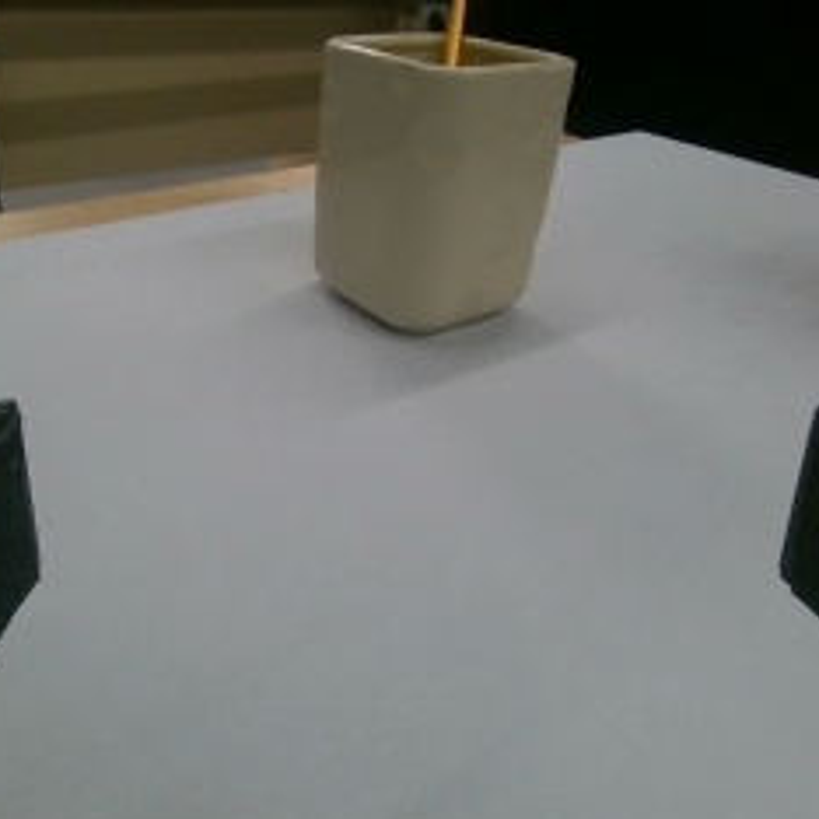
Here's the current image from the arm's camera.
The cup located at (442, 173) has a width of 9 cm.
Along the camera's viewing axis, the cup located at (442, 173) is 28 cm out.
